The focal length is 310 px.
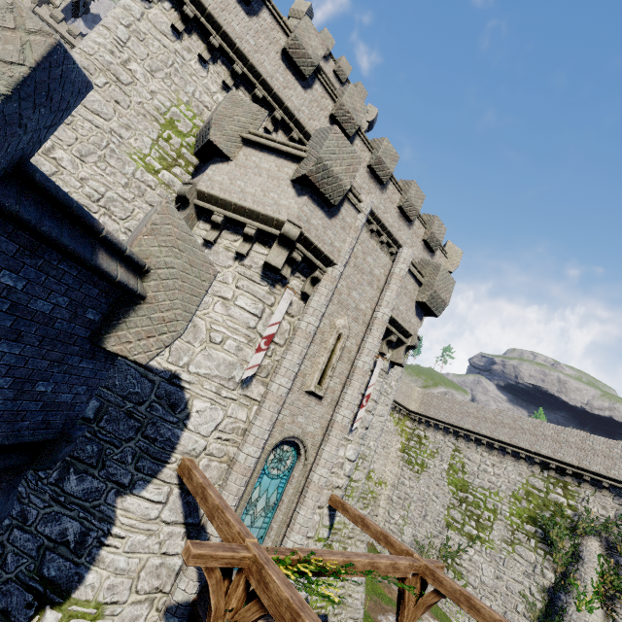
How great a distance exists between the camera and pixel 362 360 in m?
10.9

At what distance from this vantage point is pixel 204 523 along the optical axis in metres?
7.78

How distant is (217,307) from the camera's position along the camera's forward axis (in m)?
8.49

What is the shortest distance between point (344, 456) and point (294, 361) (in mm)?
4762

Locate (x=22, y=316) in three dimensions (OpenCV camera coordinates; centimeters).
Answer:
(-290, 5, 312)

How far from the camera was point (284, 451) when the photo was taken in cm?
970

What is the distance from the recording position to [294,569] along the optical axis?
15.8 feet

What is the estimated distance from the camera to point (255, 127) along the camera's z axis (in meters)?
9.82

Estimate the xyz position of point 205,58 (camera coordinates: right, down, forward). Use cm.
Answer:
(-360, -862, 1062)

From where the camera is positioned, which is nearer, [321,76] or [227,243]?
[227,243]

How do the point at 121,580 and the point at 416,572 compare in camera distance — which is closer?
the point at 121,580

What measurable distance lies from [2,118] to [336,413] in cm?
1012

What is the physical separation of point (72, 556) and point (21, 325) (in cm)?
671

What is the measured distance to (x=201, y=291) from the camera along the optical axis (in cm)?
495

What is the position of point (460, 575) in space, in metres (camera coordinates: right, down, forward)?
(11.83, 21.01, 24.67)

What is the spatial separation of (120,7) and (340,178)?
8.40m

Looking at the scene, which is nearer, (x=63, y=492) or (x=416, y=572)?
(x=63, y=492)

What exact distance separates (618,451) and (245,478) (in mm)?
27709

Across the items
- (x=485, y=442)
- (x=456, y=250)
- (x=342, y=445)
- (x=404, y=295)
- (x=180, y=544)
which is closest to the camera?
(x=180, y=544)

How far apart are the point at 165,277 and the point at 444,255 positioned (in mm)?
19790

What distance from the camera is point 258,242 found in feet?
29.8

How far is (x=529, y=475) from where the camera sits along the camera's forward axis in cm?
2486

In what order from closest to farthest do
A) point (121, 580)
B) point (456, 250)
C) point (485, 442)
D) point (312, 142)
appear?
1. point (121, 580)
2. point (312, 142)
3. point (456, 250)
4. point (485, 442)
